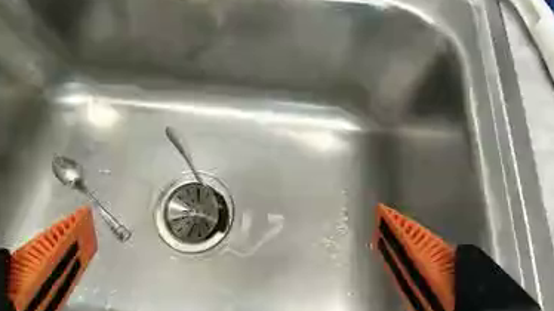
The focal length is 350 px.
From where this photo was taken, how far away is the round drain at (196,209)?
50.5 cm
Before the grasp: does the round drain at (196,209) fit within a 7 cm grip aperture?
no
